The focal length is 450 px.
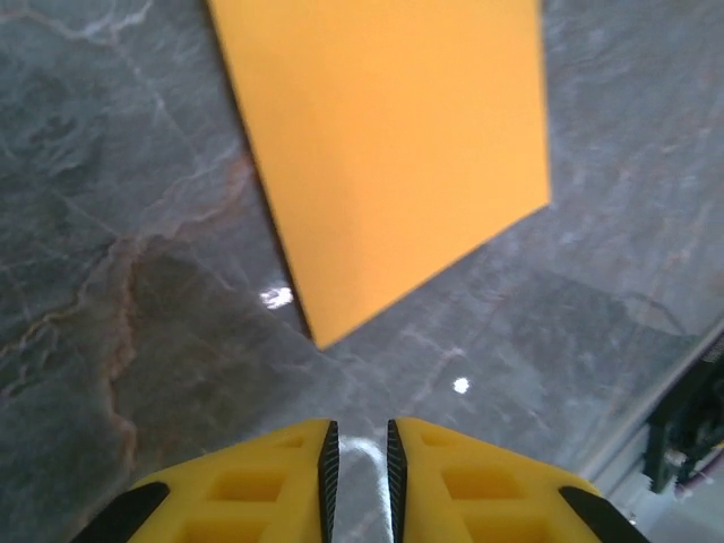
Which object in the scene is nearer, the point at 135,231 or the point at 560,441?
the point at 135,231

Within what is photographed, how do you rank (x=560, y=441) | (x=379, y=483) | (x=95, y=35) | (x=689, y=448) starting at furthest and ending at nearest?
(x=689, y=448) > (x=560, y=441) > (x=379, y=483) > (x=95, y=35)

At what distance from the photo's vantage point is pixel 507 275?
0.477 feet

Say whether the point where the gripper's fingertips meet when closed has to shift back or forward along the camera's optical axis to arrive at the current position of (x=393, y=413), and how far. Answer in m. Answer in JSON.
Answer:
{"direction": "forward", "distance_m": 0.033}

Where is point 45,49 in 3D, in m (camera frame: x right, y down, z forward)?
(-0.044, -0.032, 0.063)

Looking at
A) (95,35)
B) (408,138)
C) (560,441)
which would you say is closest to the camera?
(95,35)

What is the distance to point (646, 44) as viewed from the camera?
16.5cm

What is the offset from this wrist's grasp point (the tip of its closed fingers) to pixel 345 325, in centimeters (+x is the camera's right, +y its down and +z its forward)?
(-0.4, -2.2, 1.1)

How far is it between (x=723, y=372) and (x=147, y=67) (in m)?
0.40

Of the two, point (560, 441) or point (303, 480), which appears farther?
point (560, 441)

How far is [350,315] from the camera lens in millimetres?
108

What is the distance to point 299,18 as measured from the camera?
8.3 centimetres

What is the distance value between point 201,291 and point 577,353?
16.8 centimetres

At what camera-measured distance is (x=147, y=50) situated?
0.229ft

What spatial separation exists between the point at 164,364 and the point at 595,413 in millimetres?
216

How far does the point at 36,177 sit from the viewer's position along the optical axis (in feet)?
0.21

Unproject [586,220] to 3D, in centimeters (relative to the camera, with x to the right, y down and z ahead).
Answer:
(8.8, -2.0, 16.8)

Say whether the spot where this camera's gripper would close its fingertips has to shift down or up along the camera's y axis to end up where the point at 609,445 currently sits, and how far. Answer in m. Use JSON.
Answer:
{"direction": "down", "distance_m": 0.061}

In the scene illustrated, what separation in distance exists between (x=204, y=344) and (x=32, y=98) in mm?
49

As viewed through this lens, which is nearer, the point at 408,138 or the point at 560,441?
the point at 408,138

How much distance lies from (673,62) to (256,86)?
0.614 feet

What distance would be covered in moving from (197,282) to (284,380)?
0.03m

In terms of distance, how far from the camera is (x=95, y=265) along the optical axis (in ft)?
0.24

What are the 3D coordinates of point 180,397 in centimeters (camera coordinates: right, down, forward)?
(-3.5, 2.5, 8.7)

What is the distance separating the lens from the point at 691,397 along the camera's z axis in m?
0.29

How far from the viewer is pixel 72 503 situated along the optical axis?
0.08 metres

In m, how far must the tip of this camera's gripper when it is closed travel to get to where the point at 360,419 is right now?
0.03
